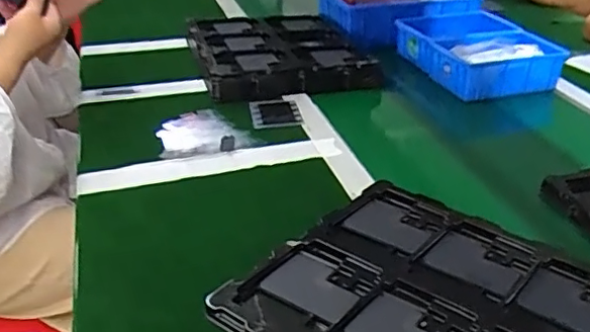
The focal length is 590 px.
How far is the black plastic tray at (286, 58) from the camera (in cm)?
101.6
